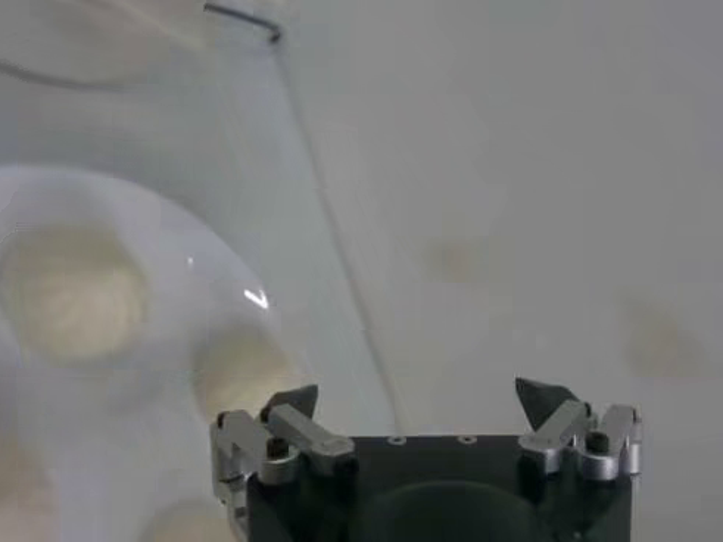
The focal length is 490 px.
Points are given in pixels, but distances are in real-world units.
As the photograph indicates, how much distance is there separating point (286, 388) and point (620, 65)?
461 mm

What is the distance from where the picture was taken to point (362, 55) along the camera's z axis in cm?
60.3

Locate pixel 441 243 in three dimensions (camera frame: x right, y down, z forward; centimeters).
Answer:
(9.5, -3.2, 57.1)

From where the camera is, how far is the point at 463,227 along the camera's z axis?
55.9cm

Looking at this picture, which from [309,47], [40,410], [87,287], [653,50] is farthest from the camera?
[309,47]

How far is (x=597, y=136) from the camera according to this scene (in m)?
0.494

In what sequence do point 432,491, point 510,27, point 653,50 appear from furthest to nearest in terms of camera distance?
point 510,27 → point 653,50 → point 432,491

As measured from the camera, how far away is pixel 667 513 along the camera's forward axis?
0.478m

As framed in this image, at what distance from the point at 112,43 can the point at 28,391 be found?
0.297 meters

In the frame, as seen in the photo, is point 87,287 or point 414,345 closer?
point 87,287

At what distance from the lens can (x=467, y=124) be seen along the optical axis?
0.552 metres

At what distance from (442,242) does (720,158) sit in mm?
293

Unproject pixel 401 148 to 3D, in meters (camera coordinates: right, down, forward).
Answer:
(0.049, -0.148, 0.587)

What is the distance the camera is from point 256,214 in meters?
0.507

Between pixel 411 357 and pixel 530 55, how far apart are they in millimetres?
370

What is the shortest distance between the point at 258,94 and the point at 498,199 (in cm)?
30.3

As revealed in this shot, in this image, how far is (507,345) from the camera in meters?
0.543

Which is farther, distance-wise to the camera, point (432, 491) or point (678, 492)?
point (678, 492)

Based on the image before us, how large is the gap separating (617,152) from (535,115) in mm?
95

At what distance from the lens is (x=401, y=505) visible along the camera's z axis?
0.424ft

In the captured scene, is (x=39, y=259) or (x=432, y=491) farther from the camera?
(x=39, y=259)

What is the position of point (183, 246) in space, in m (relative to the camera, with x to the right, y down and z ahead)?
(-0.137, -0.019, 0.388)

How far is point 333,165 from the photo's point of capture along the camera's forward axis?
0.625 meters
